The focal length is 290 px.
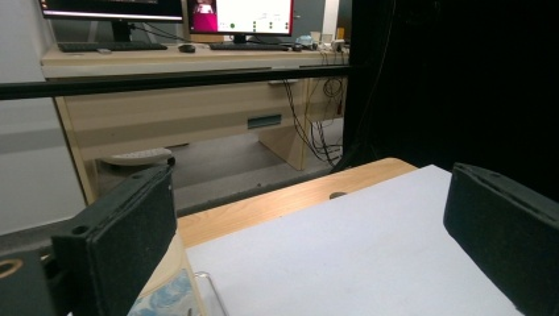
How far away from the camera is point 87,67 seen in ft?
3.48

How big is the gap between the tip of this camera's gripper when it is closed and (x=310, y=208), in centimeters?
37.1

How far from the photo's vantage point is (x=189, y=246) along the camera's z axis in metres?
0.40

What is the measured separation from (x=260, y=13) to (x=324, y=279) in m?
1.66

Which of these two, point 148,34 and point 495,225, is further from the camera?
point 148,34

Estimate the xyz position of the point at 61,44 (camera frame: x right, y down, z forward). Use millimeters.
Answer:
(-992, -517, 1286)

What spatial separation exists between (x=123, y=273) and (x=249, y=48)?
162.1cm

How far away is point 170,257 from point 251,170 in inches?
64.51

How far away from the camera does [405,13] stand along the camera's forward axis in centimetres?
131.8

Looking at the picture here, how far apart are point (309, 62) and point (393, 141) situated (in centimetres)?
65.6

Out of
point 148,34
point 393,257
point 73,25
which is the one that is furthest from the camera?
point 148,34

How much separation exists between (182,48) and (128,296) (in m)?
1.46

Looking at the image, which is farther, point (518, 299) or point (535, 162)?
point (535, 162)

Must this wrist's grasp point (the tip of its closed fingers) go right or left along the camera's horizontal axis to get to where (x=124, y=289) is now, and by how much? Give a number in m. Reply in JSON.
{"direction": "left", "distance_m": 0.045}

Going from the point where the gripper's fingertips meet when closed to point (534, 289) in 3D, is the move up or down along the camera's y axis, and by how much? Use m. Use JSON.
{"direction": "down", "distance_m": 0.022}

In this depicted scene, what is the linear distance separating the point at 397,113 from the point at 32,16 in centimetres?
165.0

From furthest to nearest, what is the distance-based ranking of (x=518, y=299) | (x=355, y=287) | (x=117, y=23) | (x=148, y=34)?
(x=148, y=34) > (x=117, y=23) > (x=355, y=287) > (x=518, y=299)

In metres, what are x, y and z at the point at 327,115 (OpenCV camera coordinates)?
(0.306, -0.275, 1.844)

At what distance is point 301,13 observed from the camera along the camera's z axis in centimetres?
326.4

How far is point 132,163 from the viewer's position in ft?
5.72

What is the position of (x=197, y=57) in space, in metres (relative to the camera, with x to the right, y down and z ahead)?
(-0.372, -0.452, 1.280)

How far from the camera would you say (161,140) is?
138.4cm

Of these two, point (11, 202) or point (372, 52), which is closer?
point (11, 202)

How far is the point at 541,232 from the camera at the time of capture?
6.1cm

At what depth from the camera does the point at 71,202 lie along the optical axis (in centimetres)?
123.9

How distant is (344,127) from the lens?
5.263ft

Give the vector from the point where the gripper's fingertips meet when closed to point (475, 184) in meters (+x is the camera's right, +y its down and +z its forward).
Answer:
(0.045, 0.000, -0.035)
